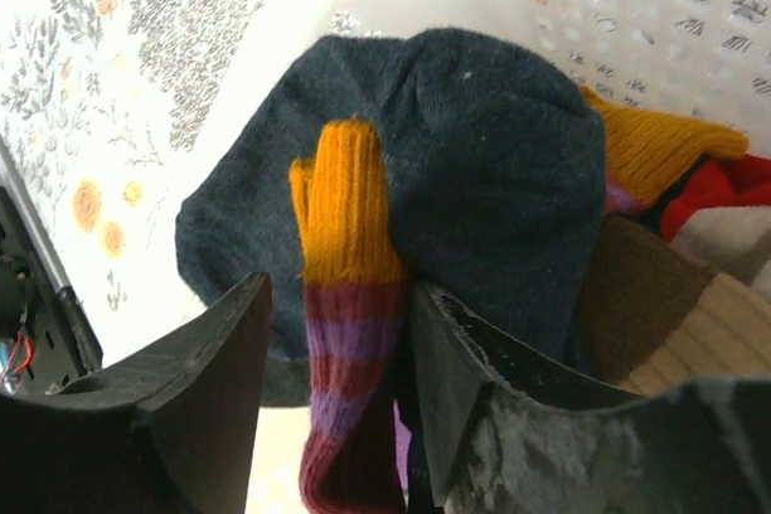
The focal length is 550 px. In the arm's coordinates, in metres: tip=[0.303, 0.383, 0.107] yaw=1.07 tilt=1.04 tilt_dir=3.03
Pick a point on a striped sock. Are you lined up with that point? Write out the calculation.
Striped sock: pixel (348, 289)
Spot straight below the gripper: (473, 269)
Offset right in the picture ≈ 0.017 m (as if seen from straight overhead; perspective puts the point's pixel left of the landing spot)
Offset up in the picture ≈ 0.001 m
Picture right, in the arm's axes = (cos(yaw), sin(yaw)) = (cos(1.07), sin(1.07)) = (0.480, 0.877)
Picture up, in the arm's axes = (-sin(yaw), cos(yaw)) = (-0.877, 0.480)
Move = offset right × picture right + offset up × picture up = 0.017 × (0.480, 0.877) + 0.001 × (-0.877, 0.480) = (0.007, 0.015) m
Target = tip + move = (0.303, 0.383) + (0.007, 0.015) = (0.310, 0.398) m
Distance to move = √(0.007² + 0.015²) = 0.017 m
Lined up (within 0.02 m)? 0.017 < 0.02, so yes
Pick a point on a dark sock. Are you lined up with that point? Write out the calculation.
Dark sock: pixel (485, 174)
Spot straight below the gripper: (473, 269)
Offset right in the picture ≈ 0.045 m
Offset up in the picture ≈ 0.026 m
Picture right, in the arm's axes = (cos(yaw), sin(yaw)) = (cos(1.07), sin(1.07)) = (0.480, 0.877)
Picture up, in the arm's axes = (-sin(yaw), cos(yaw)) = (-0.877, 0.480)
Move = offset right × picture right + offset up × picture up = 0.045 × (0.480, 0.877) + 0.026 × (-0.877, 0.480) = (-0.001, 0.052) m
Target = tip + move = (0.303, 0.383) + (-0.001, 0.052) = (0.302, 0.435) m
Distance to move = √((-0.001)² + 0.052²) = 0.052 m
Lined up (within 0.02 m)? 0.052 ≥ 0.02, so no
